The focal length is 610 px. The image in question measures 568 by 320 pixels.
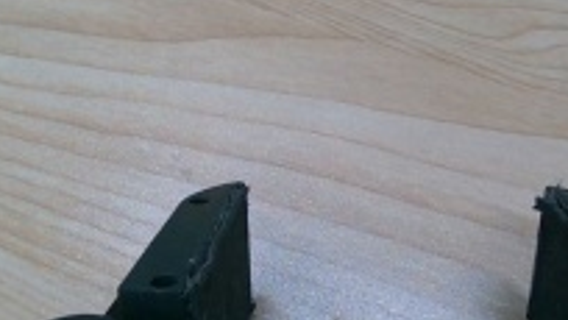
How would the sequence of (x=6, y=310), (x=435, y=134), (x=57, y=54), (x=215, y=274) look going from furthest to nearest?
(x=57, y=54) → (x=435, y=134) → (x=6, y=310) → (x=215, y=274)

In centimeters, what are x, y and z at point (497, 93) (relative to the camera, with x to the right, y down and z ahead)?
(5.0, -1.6, 13.9)

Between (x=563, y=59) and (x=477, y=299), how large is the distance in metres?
0.07

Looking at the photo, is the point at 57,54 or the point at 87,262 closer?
the point at 87,262

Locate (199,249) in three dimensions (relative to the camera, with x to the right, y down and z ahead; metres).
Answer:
(-0.011, 0.011, 0.078)

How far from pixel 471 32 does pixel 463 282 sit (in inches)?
2.85

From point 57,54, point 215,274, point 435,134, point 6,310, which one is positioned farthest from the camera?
point 57,54

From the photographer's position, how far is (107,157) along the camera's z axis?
13.3 cm

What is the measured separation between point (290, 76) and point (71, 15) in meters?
0.06

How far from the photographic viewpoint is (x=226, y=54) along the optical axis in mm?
152

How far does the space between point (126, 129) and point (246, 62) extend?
0.108ft

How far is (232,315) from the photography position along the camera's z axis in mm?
86

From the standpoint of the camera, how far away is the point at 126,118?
141 millimetres

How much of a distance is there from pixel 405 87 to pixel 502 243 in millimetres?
46

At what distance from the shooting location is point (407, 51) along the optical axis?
14.9cm

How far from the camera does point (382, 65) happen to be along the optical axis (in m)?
0.15

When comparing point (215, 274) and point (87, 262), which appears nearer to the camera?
point (215, 274)

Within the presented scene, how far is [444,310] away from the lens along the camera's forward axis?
0.10 metres

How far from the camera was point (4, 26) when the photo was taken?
16.4 centimetres

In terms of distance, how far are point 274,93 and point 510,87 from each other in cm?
5.5

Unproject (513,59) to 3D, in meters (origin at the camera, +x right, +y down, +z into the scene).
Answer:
(0.056, -0.024, 0.146)

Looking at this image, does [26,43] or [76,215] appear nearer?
[76,215]

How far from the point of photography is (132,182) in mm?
128
